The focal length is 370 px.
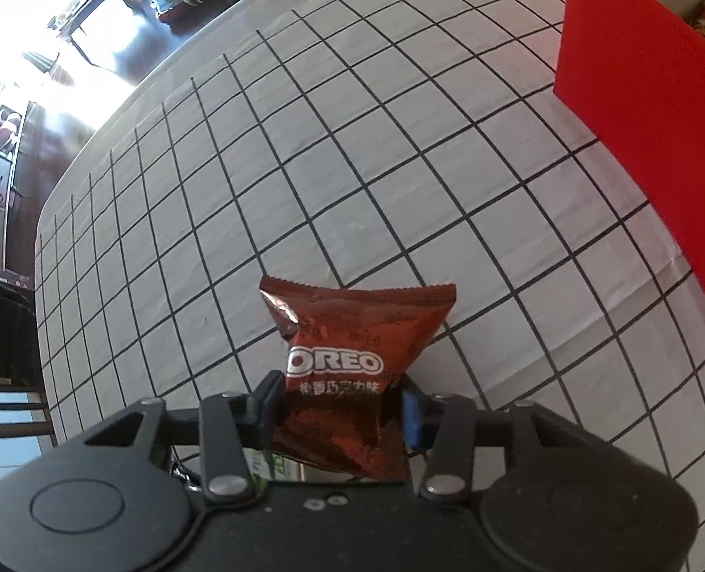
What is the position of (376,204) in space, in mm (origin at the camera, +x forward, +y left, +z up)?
(203, -14, 45)

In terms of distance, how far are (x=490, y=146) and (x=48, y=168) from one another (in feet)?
9.76

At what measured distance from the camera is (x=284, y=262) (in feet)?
0.70

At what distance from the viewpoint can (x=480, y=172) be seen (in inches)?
7.44

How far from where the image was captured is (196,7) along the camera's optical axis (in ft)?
5.11

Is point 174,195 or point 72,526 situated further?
point 174,195

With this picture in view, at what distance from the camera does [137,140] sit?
291 mm

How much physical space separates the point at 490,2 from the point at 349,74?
5.30 inches

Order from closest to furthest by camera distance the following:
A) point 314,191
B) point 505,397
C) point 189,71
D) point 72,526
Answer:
point 72,526, point 505,397, point 314,191, point 189,71

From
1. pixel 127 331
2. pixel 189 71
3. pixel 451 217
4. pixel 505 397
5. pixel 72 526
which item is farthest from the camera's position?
pixel 189 71

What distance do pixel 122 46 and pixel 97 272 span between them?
9.569 ft

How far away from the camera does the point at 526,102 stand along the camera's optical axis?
7.40 inches

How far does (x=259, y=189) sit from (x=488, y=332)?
164 millimetres

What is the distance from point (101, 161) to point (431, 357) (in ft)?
1.22

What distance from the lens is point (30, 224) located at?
1.77 meters

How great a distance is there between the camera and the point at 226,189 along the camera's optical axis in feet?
0.78

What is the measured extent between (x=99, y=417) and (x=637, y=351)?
14.87 inches

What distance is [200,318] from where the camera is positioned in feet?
0.73

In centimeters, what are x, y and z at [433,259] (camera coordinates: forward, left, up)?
(18.8, -4.2, 1.4)

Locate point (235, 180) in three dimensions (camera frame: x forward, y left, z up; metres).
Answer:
(0.238, 0.080, 0.073)

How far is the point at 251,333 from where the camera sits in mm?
211

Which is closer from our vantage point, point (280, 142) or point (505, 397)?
point (505, 397)

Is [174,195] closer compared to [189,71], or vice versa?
[174,195]
